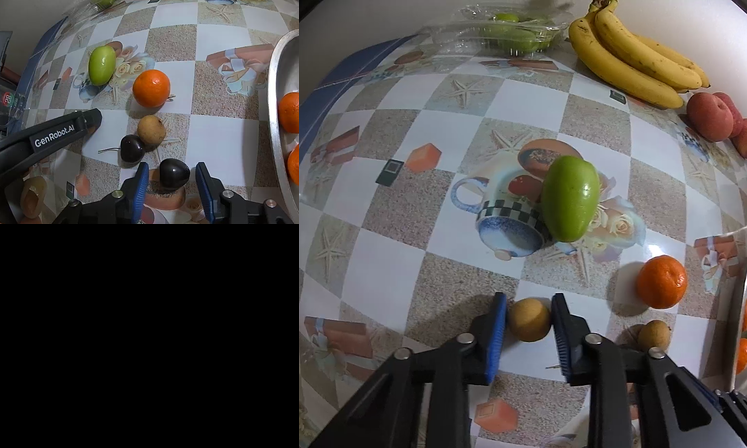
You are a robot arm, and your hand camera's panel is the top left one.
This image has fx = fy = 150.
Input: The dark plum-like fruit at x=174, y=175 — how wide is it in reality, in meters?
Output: It's about 0.025 m across.
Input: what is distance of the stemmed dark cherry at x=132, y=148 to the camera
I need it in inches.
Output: Depth: 5.1 in.
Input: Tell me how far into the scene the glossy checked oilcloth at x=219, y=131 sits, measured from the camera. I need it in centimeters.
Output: It's roughly 13.0 cm from the lens.
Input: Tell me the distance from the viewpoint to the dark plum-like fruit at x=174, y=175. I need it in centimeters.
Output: The depth is 11.4 cm.
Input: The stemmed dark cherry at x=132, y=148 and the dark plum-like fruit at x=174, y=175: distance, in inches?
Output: Close to 1.8 in.
